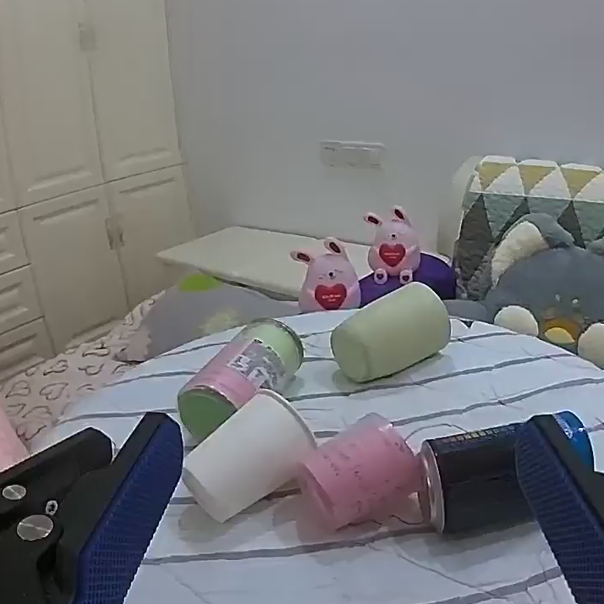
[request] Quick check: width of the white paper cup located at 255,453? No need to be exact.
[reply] 6 centimeters
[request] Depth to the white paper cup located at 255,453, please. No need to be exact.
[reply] 34 centimeters
